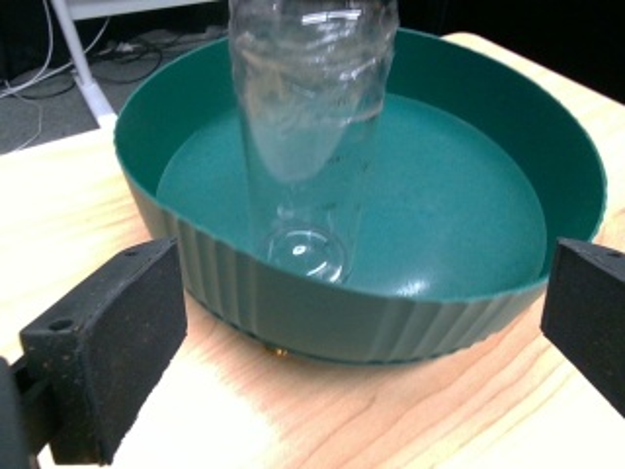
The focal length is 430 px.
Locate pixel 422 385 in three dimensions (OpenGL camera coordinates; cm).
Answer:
(6.2, -8.5, -23.8)

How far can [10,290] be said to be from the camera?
10.50 inches

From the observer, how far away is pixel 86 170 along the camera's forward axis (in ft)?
1.140

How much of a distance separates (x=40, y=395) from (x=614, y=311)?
96 millimetres

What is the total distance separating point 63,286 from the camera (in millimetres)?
270

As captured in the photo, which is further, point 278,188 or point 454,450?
point 454,450

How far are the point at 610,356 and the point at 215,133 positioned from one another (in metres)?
0.314

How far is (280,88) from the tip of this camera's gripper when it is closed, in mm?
69

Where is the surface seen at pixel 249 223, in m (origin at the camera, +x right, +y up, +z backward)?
(-0.042, 0.007, -0.282)

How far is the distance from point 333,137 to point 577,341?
10.3 cm

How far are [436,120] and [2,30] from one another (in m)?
1.853

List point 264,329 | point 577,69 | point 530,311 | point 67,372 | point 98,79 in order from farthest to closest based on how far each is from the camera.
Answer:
point 98,79 > point 577,69 > point 530,311 > point 264,329 > point 67,372

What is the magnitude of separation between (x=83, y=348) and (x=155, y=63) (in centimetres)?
201.7

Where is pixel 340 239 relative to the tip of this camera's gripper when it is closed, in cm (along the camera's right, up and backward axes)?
(0.2, 0.5, -9.3)

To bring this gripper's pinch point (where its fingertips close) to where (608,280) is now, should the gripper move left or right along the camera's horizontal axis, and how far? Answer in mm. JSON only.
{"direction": "right", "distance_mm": 42}

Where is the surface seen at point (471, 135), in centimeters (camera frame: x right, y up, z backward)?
(13.2, 8.2, -34.7)

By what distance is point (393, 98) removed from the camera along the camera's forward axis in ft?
1.251

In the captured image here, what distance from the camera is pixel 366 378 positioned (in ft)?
0.784

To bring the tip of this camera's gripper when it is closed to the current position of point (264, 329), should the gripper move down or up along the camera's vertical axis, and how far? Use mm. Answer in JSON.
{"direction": "down", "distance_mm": 38}

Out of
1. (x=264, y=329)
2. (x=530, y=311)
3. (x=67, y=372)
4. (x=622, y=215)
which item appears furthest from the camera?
(x=622, y=215)

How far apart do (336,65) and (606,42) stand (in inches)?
44.09

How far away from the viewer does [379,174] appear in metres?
0.314

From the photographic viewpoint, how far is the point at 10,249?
28.9 centimetres

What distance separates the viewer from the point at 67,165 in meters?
0.351

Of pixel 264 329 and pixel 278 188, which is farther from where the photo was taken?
pixel 264 329

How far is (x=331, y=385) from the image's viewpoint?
0.771 ft

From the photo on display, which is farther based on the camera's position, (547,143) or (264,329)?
(547,143)
